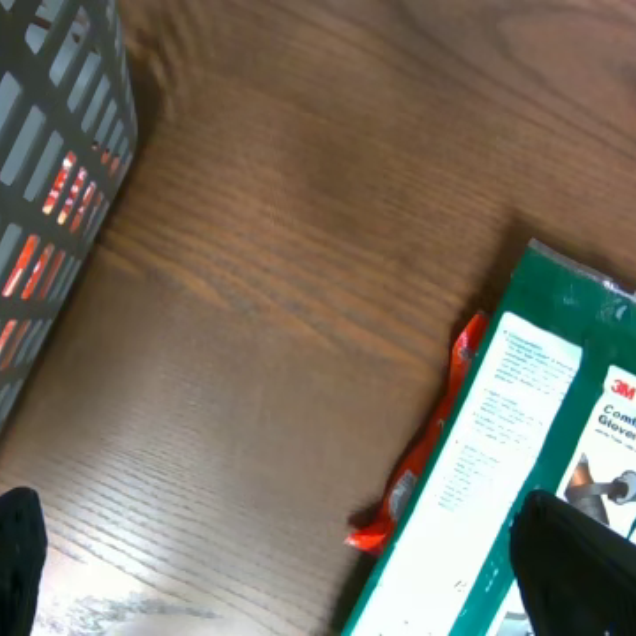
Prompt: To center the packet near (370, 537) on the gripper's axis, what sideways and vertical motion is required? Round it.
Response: 0.06 meters to the right, 0.21 meters down

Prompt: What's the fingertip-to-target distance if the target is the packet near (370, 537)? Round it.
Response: roughly 0.29 meters

